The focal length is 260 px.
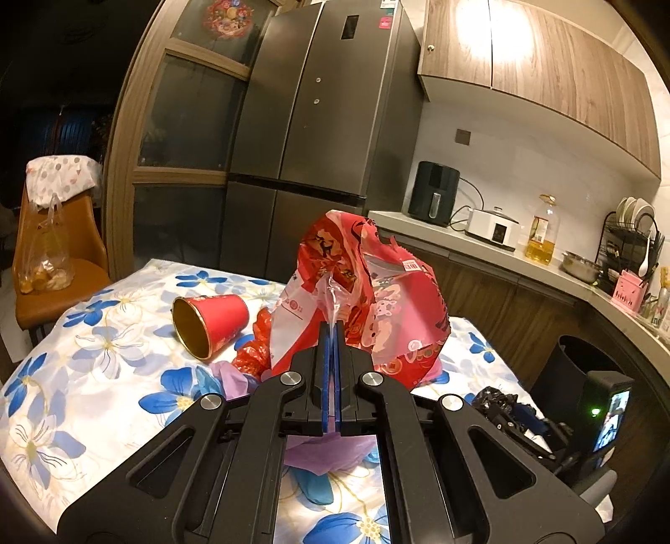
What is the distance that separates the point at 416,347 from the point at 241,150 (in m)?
1.210

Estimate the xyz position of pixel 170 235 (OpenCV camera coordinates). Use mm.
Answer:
(-766, -145, 1027)

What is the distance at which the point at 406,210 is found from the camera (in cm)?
138.7

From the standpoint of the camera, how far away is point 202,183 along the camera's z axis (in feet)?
3.534

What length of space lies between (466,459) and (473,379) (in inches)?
14.65

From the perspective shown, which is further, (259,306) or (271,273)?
(271,273)

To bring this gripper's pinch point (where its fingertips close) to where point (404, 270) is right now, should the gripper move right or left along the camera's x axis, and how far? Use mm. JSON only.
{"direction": "right", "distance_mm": 39}

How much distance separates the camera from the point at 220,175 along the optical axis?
45.14 inches

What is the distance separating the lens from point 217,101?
3.211ft

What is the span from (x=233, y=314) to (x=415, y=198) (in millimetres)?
1100

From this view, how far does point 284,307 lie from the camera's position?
148 millimetres

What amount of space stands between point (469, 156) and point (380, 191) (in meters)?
0.675

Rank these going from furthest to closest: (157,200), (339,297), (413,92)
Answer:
1. (413,92)
2. (157,200)
3. (339,297)

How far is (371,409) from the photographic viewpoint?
0.227ft

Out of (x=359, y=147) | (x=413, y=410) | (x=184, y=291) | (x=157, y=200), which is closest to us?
(x=413, y=410)

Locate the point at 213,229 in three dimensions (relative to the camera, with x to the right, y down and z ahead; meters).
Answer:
(-0.633, -0.197, 1.252)

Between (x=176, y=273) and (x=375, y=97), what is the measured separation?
813 millimetres

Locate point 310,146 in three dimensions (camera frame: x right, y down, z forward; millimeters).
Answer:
(-84, -453, 890)

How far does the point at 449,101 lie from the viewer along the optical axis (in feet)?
3.646

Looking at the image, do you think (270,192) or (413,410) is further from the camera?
(270,192)

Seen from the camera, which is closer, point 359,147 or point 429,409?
point 429,409

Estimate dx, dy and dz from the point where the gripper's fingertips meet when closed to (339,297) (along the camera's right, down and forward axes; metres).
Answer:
(0.004, -0.019, 0.001)

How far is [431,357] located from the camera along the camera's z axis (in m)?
0.114

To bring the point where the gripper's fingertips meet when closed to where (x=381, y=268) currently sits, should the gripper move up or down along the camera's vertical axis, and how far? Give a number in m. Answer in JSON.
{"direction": "up", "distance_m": 0.034}

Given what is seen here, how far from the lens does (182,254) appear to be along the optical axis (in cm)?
113.4

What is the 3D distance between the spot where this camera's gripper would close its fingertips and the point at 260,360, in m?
0.125

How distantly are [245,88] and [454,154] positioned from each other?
1217mm
